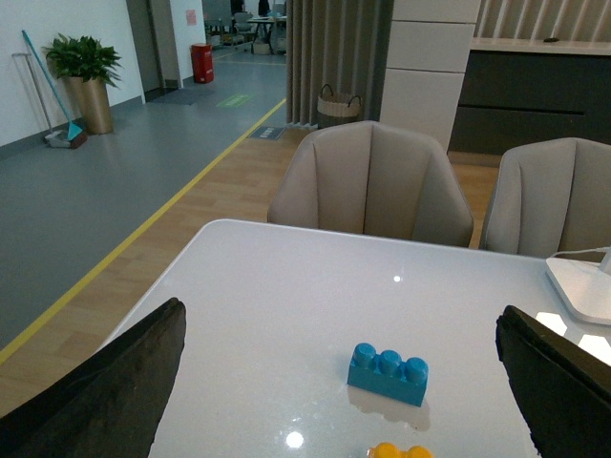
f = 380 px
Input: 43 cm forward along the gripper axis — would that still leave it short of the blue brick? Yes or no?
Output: no
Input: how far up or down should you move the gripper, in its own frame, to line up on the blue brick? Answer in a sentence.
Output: The up/down move of the end effector in its own frame that lines it up with the blue brick is 30.4 cm down.
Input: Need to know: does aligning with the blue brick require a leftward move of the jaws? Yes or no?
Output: no
